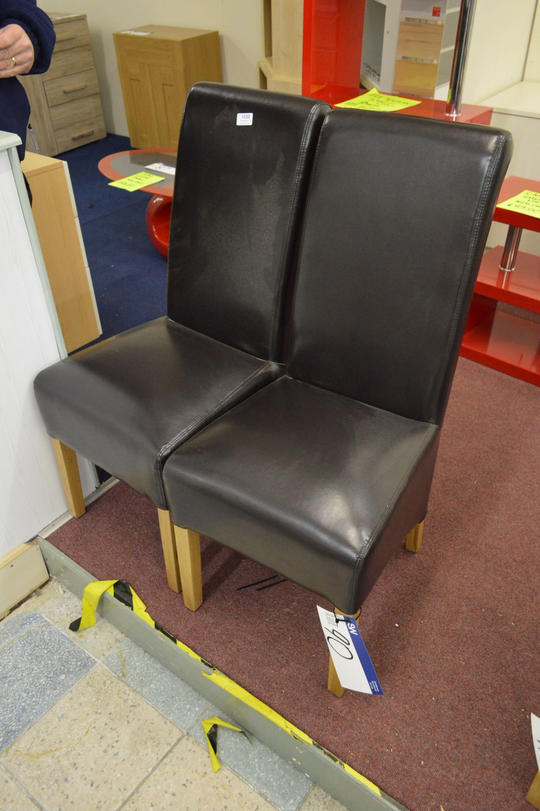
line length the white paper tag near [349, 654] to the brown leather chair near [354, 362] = 0.59 m.
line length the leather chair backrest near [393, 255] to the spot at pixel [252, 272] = 0.35 m.
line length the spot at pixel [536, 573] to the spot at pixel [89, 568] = 1.01 m.
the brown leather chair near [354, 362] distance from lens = 1.86 m.
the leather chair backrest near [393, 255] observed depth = 1.75 m.
